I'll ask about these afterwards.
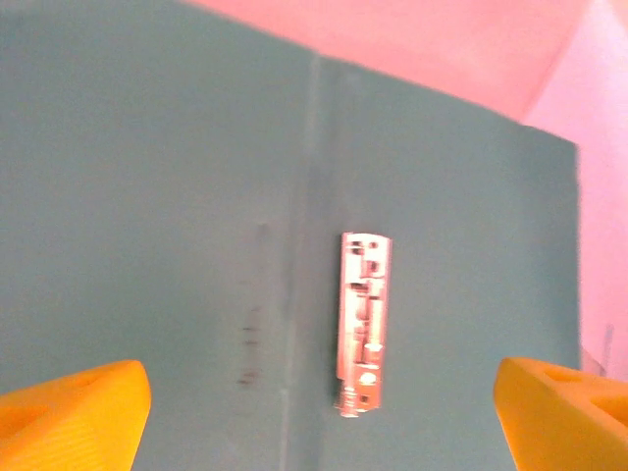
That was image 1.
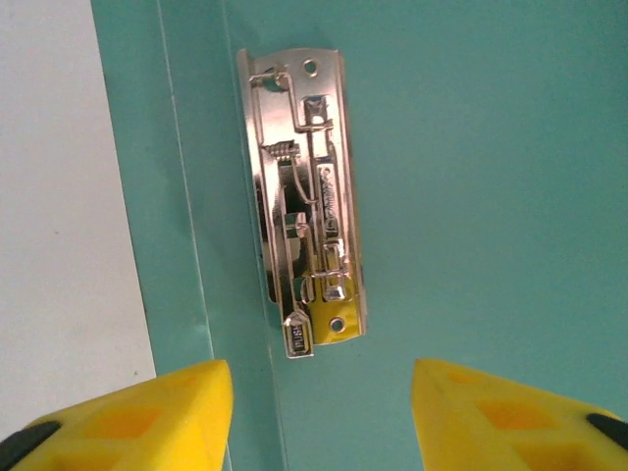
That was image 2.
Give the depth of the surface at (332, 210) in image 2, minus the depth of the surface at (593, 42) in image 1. -0.223m
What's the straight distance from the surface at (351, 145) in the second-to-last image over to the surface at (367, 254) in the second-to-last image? ~0.066m
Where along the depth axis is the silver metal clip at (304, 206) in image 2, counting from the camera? ~0.129m
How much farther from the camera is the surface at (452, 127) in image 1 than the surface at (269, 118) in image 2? 0.144m
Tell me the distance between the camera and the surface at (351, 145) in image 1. ~0.232m
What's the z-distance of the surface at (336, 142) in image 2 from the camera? ~0.130m
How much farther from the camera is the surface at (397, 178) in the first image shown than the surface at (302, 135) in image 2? 0.117m
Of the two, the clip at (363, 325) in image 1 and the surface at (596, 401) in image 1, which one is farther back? The clip at (363, 325) in image 1
